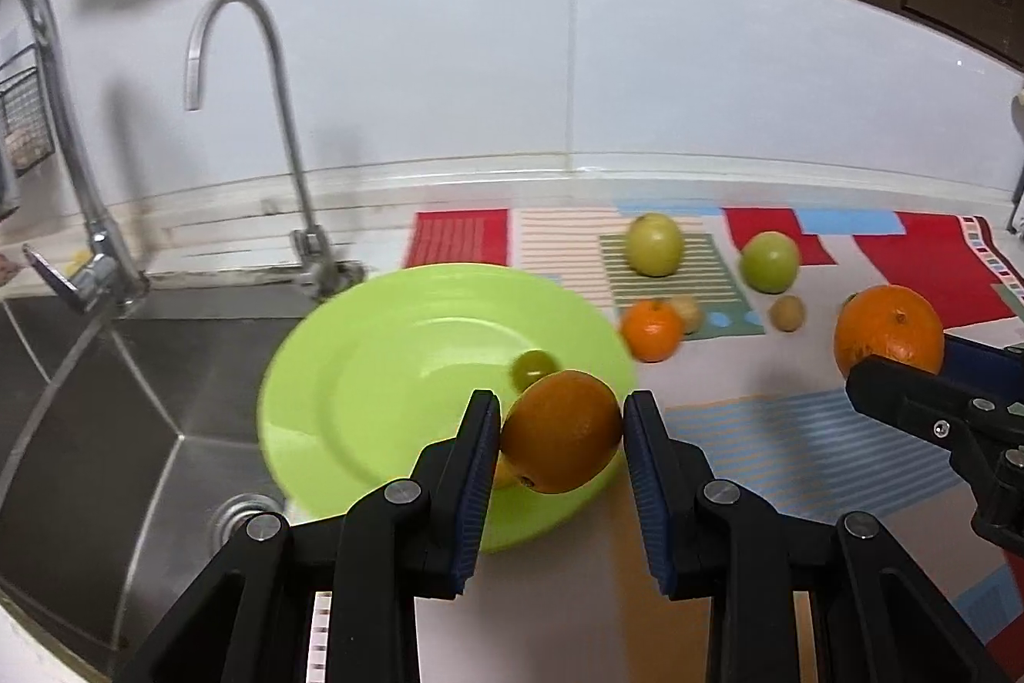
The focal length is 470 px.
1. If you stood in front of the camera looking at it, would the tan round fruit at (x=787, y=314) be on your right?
No
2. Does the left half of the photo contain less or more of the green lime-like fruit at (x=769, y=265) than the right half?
Less
